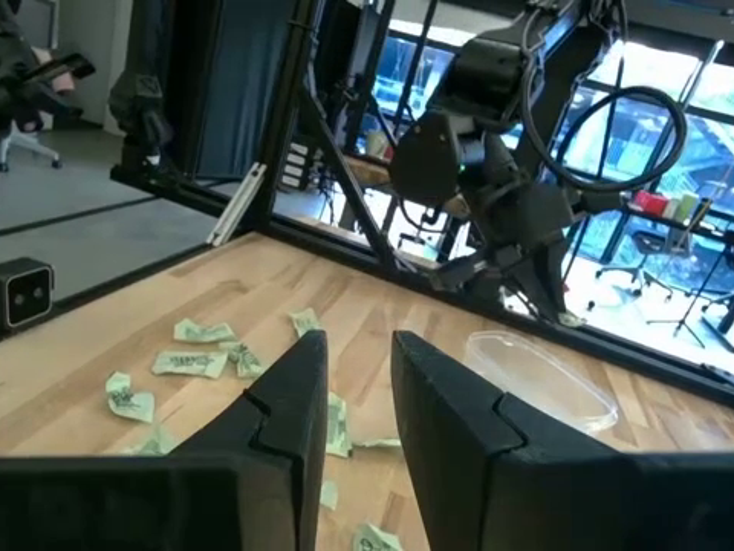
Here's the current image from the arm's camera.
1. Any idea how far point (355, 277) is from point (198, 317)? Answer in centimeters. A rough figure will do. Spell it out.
Twenty-eight centimetres
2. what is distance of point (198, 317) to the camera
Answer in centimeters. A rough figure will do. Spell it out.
Forty-nine centimetres
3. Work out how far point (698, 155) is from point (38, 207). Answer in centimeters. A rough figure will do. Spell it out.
Four hundred twenty-five centimetres
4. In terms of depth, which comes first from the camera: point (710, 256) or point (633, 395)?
Point (633, 395)
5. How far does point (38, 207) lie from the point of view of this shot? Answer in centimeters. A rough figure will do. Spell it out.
Two hundred fifty-eight centimetres
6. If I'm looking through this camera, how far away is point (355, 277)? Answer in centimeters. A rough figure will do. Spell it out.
Seventy-two centimetres
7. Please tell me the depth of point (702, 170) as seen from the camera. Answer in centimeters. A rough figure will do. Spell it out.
Three hundred sixty-five centimetres
